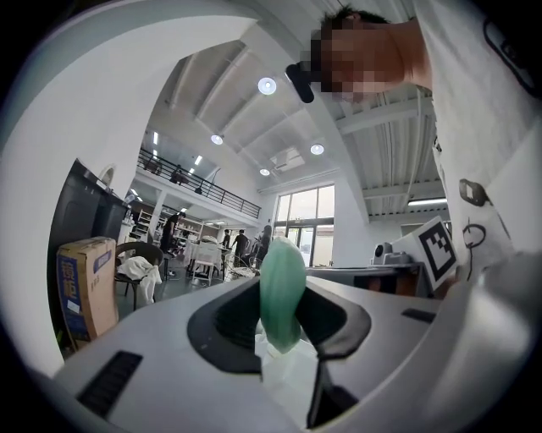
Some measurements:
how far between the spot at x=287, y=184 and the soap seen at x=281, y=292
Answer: 6.41m.
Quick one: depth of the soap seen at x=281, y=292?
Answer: 0.07m.
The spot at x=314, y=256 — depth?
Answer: 4.79m.
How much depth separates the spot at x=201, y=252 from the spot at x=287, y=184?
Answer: 3.94m.
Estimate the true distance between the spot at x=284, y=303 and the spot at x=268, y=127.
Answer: 5.64m.
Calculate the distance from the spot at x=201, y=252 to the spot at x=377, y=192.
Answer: 3.90m.
